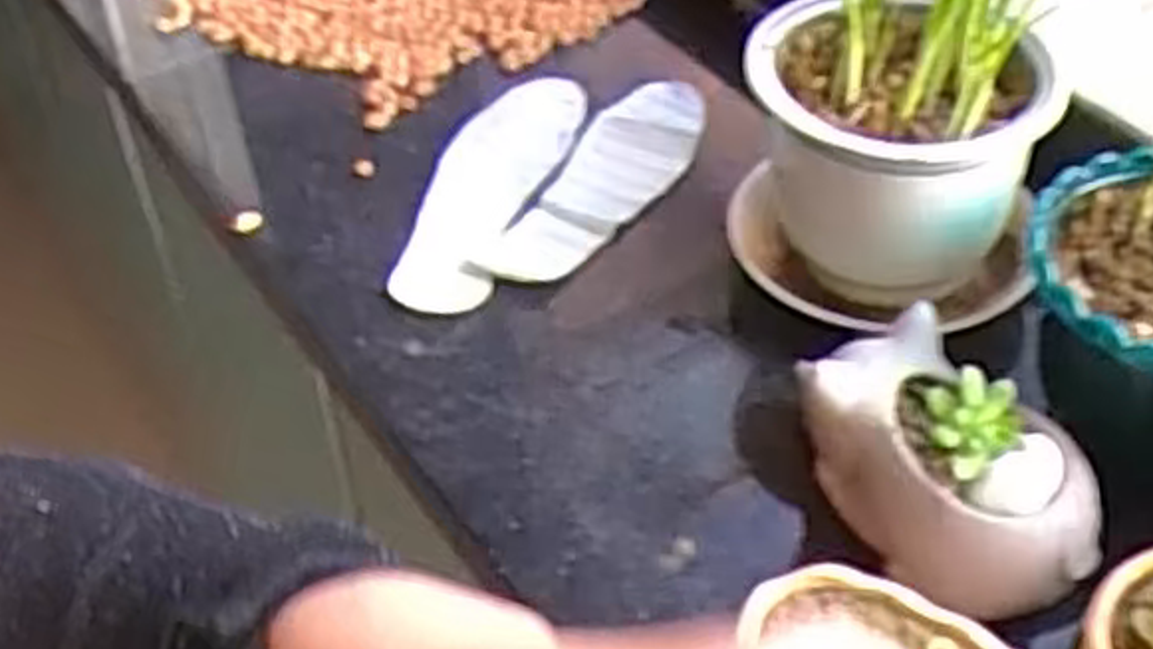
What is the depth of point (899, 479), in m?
0.55
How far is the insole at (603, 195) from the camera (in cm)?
81.0
